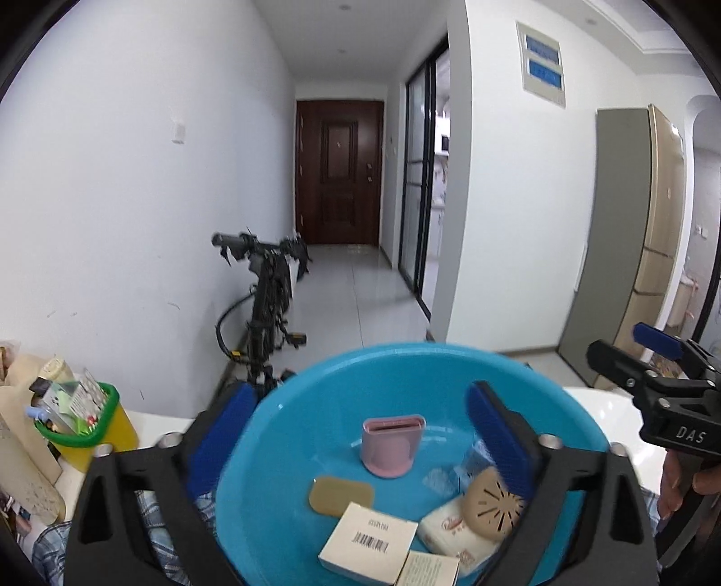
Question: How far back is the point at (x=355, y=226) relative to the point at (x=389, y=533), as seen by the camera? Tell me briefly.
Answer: Something like 364.3 centimetres.

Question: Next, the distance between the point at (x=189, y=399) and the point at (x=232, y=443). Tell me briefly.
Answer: approx 116.9 centimetres

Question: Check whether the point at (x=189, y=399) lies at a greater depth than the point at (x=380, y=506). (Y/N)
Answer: Y

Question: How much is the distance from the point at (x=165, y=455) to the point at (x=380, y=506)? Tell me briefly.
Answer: About 24.0 centimetres apart.

